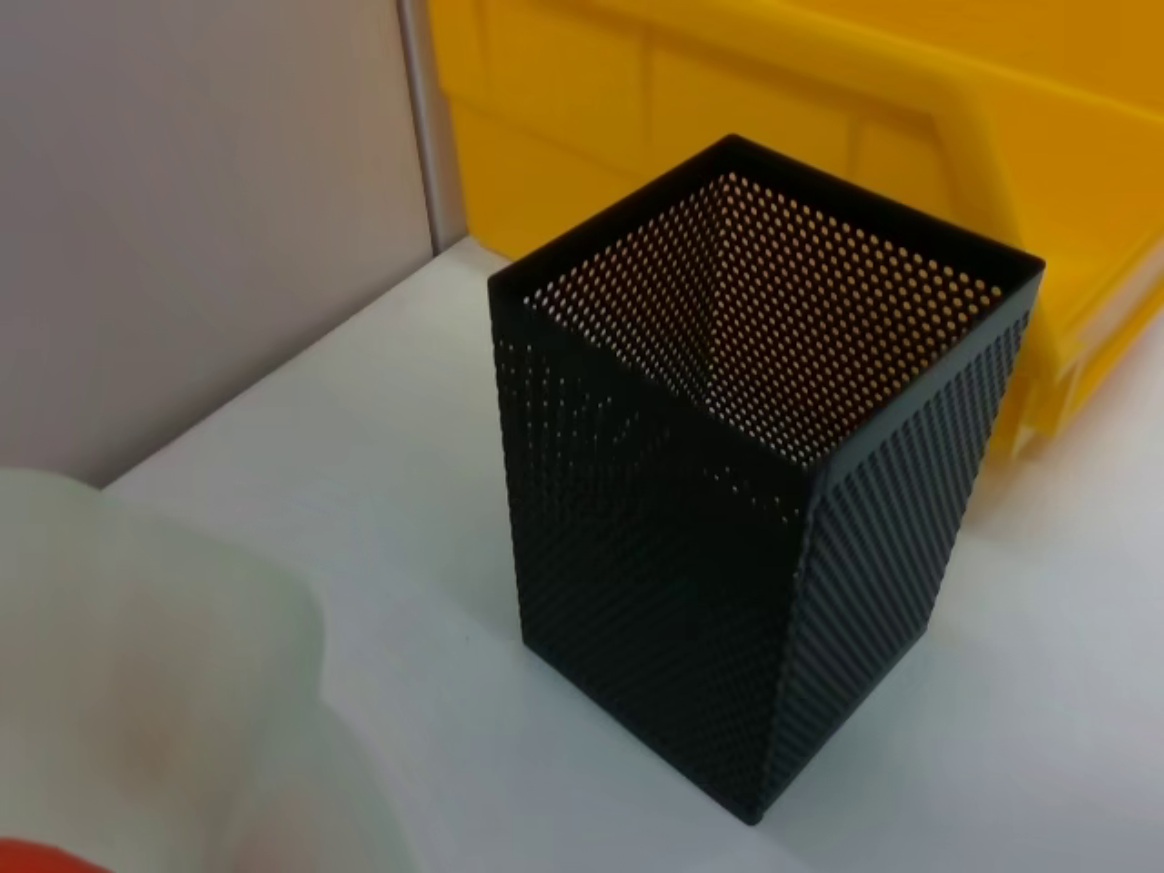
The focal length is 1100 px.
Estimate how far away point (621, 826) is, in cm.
23.8
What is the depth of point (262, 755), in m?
0.21
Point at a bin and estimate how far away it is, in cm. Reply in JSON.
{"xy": [753, 364], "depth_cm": 26.0}
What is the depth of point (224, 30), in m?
0.29
